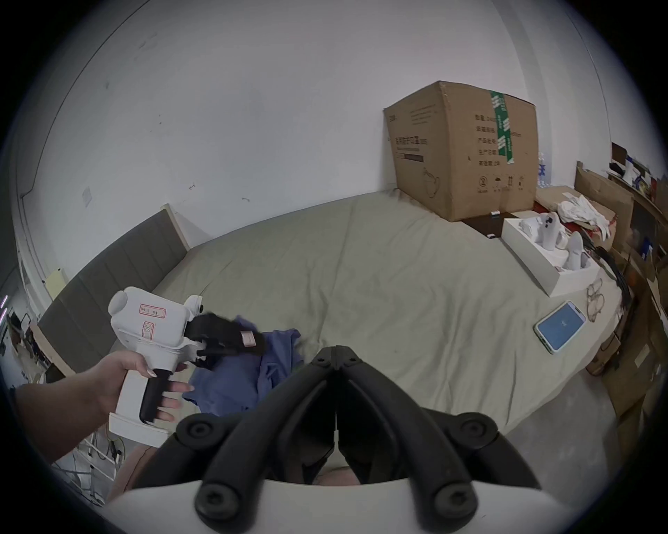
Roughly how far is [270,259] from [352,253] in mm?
295

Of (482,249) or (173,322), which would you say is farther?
(482,249)

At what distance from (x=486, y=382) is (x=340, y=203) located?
3.271 feet

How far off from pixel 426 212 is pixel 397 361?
63.4cm

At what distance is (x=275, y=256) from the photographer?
2.234 ft

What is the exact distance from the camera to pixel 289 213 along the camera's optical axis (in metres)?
1.120

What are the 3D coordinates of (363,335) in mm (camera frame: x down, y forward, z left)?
(122, 340, -53)

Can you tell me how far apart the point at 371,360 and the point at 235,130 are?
124.2 cm

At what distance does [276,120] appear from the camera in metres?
0.850

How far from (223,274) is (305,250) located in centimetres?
32.9

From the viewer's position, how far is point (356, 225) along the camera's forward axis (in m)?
0.742

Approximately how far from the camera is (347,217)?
839mm

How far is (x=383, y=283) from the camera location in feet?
1.439

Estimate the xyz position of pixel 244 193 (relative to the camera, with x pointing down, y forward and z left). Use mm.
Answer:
(-447, 1064, 537)

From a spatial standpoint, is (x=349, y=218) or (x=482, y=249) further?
(x=349, y=218)

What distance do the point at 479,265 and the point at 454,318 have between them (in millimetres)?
189

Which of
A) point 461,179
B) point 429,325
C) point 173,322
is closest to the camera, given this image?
point 173,322

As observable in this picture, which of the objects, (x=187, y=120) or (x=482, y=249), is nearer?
(x=482, y=249)

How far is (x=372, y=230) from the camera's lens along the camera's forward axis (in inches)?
26.39

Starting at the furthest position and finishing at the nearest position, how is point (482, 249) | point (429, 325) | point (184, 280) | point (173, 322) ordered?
point (184, 280), point (482, 249), point (429, 325), point (173, 322)

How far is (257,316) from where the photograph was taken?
44.0 cm

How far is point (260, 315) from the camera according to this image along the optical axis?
0.441 meters

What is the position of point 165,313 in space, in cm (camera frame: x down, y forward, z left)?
(5.8, 18.7, 21.4)
